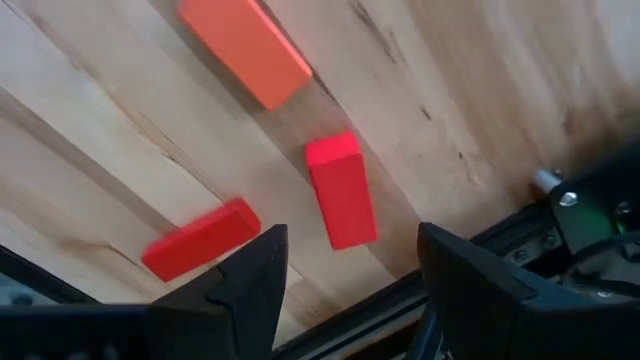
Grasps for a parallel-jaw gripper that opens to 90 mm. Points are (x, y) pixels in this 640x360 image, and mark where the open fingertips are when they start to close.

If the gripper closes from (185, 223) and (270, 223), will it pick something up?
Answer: No

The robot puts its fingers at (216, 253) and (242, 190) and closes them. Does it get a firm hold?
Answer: No

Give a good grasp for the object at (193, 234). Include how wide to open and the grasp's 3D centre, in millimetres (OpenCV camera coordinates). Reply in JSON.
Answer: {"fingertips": [[176, 214], [226, 265]], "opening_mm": 53, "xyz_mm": [-85, 42, 221]}

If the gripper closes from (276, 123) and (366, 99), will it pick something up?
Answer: No

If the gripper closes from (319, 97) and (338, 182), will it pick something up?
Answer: No

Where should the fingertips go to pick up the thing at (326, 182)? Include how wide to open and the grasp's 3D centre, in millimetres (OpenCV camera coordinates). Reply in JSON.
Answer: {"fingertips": [[300, 194], [380, 173]], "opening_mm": 51, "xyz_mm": [8, 2, 203]}

